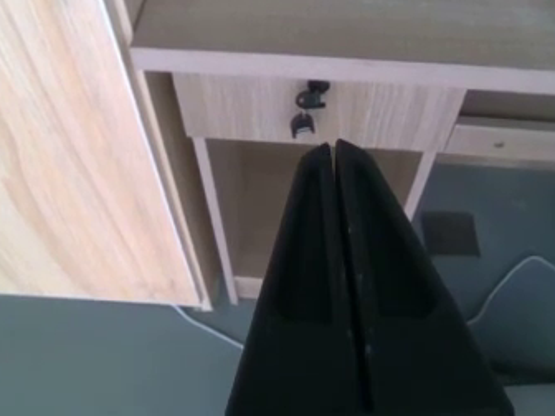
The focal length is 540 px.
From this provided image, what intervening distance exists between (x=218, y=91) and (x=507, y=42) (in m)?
0.263

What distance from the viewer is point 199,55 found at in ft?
1.502

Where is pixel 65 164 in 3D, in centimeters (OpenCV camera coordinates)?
(-24.1, -5.0, 60.8)

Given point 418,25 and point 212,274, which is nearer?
point 418,25

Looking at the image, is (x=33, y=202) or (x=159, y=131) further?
(x=33, y=202)

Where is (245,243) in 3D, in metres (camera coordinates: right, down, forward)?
(-0.060, 0.063, 0.978)

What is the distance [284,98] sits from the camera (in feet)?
1.665

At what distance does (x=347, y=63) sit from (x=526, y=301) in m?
0.784

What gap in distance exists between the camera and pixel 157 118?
0.550m

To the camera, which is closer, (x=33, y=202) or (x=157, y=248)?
(x=33, y=202)

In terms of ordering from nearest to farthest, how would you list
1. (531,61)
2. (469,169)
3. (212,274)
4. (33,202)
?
(531,61) < (33,202) < (212,274) < (469,169)

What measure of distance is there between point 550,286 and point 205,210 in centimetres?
70.7

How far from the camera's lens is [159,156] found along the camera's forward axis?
0.602 metres

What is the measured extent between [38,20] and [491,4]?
1.304 feet

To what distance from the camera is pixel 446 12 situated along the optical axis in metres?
0.481

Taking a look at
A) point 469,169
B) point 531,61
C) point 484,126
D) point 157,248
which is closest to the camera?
point 531,61

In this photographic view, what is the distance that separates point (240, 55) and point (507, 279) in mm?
828

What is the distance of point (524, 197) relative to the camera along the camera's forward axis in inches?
46.06

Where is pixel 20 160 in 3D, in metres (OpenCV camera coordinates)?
(-0.291, -0.053, 0.605)

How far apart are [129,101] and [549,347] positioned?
34.76 inches

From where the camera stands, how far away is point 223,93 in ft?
1.680

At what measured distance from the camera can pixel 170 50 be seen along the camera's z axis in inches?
17.91

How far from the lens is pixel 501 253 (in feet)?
3.607
